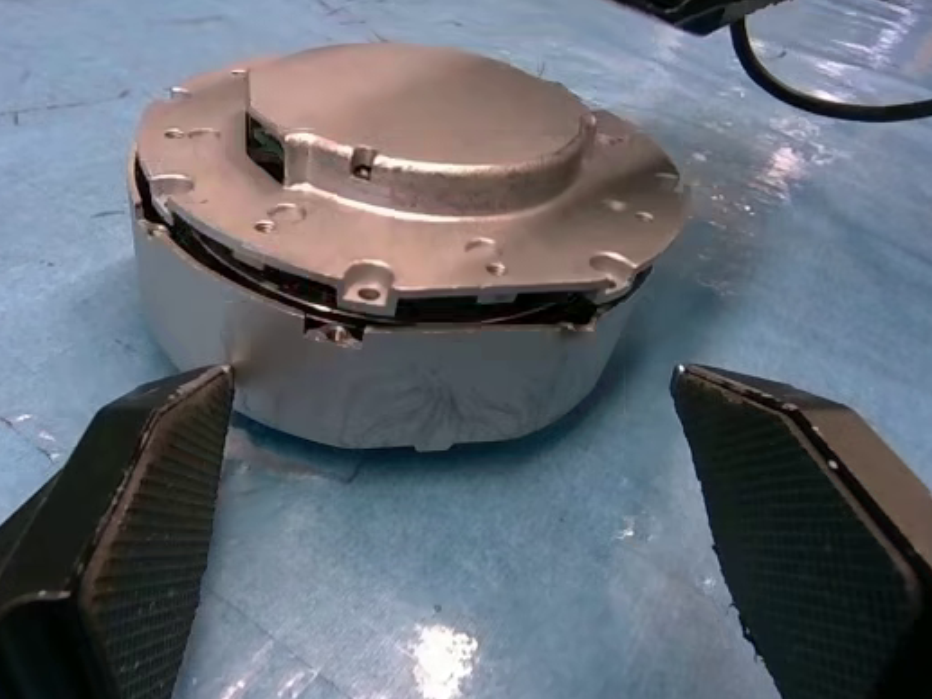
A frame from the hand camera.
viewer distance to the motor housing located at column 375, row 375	100mm
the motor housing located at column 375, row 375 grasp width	79mm
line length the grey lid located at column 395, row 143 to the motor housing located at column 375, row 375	34mm
